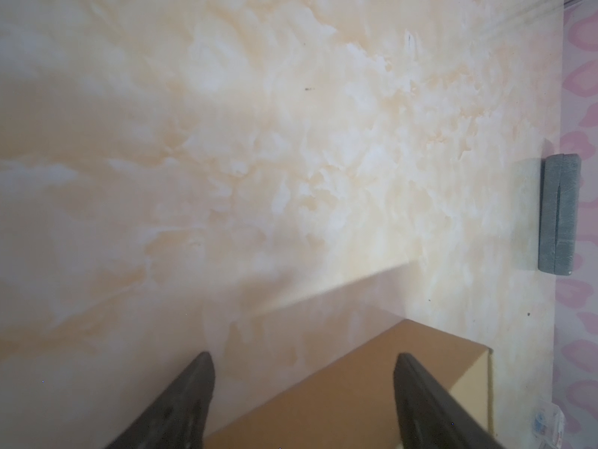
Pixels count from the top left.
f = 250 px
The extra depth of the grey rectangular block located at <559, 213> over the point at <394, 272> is 182 mm.
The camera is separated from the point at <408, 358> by 87 mm.
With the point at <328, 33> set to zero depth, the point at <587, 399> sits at 337 mm.
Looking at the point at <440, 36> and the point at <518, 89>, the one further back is the point at <518, 89>.
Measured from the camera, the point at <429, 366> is 127 mm away.
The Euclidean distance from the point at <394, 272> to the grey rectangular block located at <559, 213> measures 357 mm.
